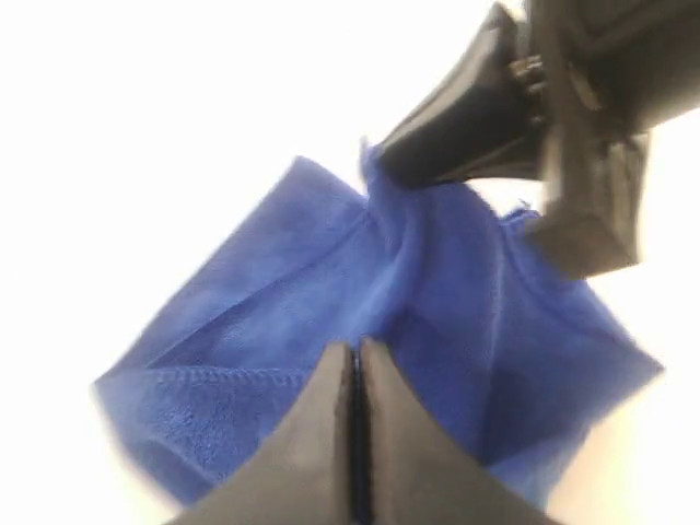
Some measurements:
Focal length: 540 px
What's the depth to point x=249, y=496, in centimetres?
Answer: About 6.4 centimetres from the camera.
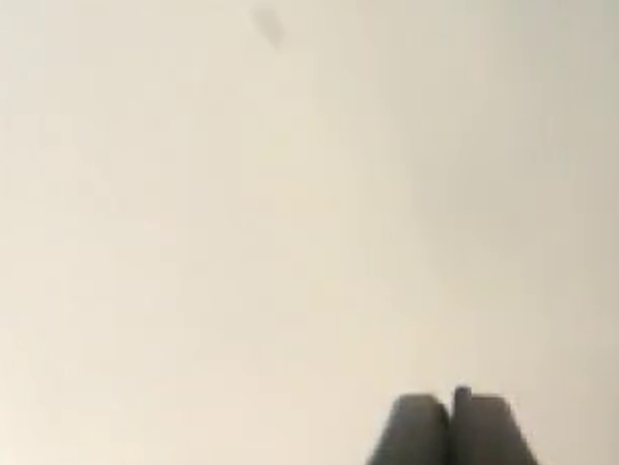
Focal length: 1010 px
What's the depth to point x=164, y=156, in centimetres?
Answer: About 15.8 centimetres from the camera.
